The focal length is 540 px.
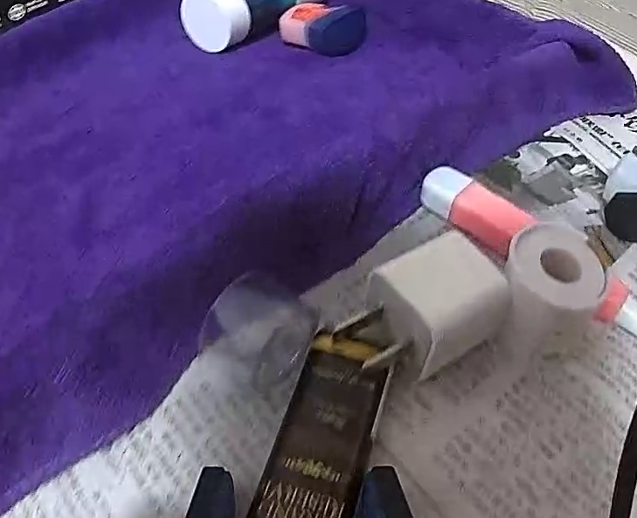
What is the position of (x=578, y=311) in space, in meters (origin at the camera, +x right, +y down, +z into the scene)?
(0.065, 0.011, 0.123)

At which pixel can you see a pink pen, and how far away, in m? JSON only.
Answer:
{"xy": [479, 216], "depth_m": 0.169}

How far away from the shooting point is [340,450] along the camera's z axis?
4.62 inches

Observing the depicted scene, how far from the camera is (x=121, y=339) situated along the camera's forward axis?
0.380 ft

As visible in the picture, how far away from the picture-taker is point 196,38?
257 mm

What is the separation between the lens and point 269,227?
5.26 inches

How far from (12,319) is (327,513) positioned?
0.370ft

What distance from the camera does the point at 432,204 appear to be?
179 millimetres

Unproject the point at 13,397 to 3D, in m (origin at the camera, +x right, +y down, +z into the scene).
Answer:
(-0.067, 0.028, 0.101)

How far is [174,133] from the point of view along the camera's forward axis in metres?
0.209

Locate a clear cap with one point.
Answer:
(259, 334)

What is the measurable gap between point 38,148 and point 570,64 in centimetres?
23.2

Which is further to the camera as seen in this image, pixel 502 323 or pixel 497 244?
pixel 497 244

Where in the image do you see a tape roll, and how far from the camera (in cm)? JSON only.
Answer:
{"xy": [554, 268], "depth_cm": 13.6}

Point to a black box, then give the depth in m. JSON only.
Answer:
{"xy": [304, 491], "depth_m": 0.110}

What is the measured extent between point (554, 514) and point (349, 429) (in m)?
0.057

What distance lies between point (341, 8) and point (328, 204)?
148 millimetres

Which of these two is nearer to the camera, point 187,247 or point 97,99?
point 187,247

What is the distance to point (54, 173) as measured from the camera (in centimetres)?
19.5

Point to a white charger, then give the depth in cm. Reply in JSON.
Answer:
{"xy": [439, 307], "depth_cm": 12.6}

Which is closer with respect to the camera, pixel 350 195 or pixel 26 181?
pixel 350 195

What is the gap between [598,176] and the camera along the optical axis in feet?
0.674
